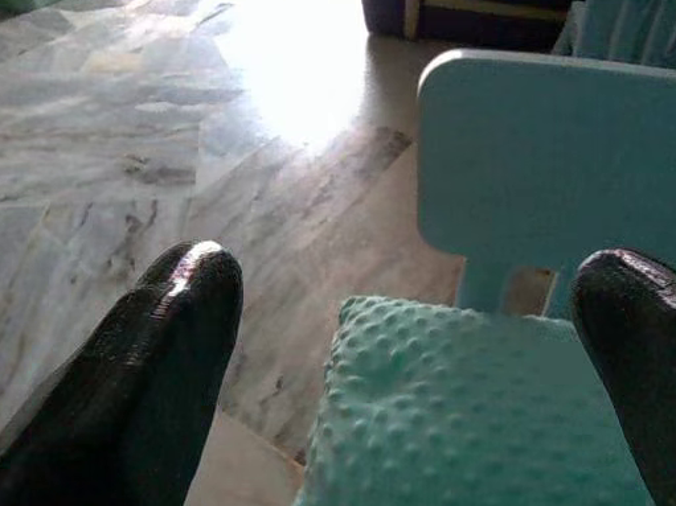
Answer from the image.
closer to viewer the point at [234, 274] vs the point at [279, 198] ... point at [234, 274]
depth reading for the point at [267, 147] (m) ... 1.4
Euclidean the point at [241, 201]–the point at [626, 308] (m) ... 1.2
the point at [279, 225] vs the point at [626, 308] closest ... point at [626, 308]
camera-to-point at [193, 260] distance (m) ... 0.1
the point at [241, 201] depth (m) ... 1.3
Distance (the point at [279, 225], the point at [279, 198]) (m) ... 0.1
